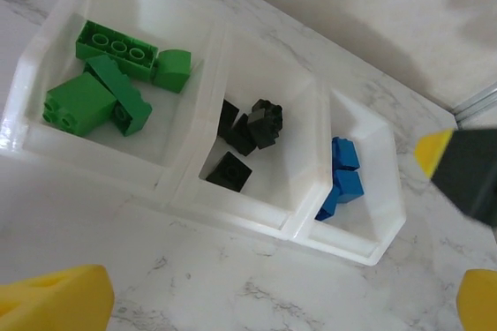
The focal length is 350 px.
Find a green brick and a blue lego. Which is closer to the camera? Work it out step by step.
Green brick: at (77, 106), depth ~ 26.4 cm
Blue lego: at (344, 154), depth ~ 43.7 cm
Depths: 26.4 < 43.7
Answer: green brick
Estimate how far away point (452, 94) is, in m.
0.79
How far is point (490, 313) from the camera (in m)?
0.08
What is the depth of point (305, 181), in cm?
33.1
